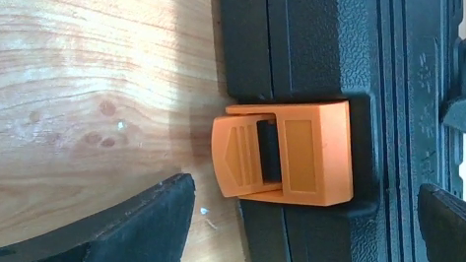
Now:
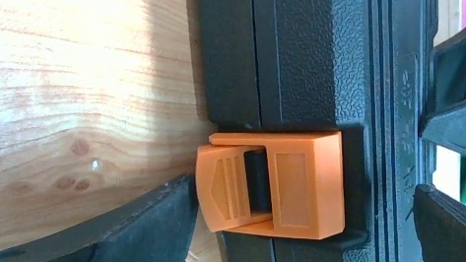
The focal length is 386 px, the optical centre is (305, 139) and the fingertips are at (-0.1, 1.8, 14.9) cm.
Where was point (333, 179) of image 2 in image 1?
[339, 146]
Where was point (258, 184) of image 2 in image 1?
[270, 152]
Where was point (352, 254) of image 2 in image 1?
[358, 223]
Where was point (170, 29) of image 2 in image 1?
[194, 9]
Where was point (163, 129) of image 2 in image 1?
[185, 101]
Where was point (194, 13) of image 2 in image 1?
out of view
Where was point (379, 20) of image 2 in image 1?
out of view
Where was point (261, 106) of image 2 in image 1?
[273, 77]
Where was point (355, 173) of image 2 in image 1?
[362, 142]
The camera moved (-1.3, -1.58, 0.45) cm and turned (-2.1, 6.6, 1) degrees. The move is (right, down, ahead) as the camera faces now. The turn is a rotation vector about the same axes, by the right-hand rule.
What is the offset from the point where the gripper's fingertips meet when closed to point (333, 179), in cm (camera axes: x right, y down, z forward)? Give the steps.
Same point in image 1: (339, 146)
Lens distortion: small
With the camera's turn undone = (339, 146) rotated by (2.1, -6.6, -1) degrees = (294, 132)
Parallax in y = 132 - 179 = -47 px
Pixels from centre = 132 - 139 = -7 px
Depth = (focal length * move down - pixels from centre * move ahead) / parallax = (386 * (-1.58) - (-7) * 0.45) / (-47) = (-609.88 - (-3.15)) / (-47) = -606.73 / (-47) = 12.9 cm
Right of the camera = (x - centre x) * depth / focal length = (333 - 305) * 12.9 / 386 = 0.9 cm
Down from the camera = (y - centre y) * depth / focal length = (179 - 139) * 12.9 / 386 = 1.3 cm
Offset = (right, down, depth) - fingertips = (0.9, 1.3, 12.9) - (-0.1, 1.8, 14.9) = (1.0, -0.5, -2.0) cm
If I closed now, would that point be between the fingertips? no
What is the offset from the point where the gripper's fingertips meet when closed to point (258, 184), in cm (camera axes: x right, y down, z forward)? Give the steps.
Same point in image 1: (270, 152)
Lens distortion: small
With the camera's turn undone = (270, 152) rotated by (2.1, -6.6, -1) degrees = (225, 139)
Parallax in y = 139 - 184 = -45 px
Pixels from centre = 139 - 139 = 0 px
Depth = (focal length * move down - pixels from centre * move ahead) / parallax = (386 * (-1.58) - 0 * 0.45) / (-45) = (-609.88 - 0) / (-45) = -609.88 / (-45) = 13.6 cm
Right of the camera = (x - centre x) * depth / focal length = (258 - 305) * 13.6 / 386 = -1.7 cm
Down from the camera = (y - centre y) * depth / focal length = (184 - 139) * 13.6 / 386 = 1.6 cm
Offset = (right, down, depth) - fingertips = (-1.7, 1.6, 13.6) - (-0.1, 1.8, 14.9) = (-1.6, -0.2, -1.3) cm
If I closed now, would that point be between the fingertips? maybe
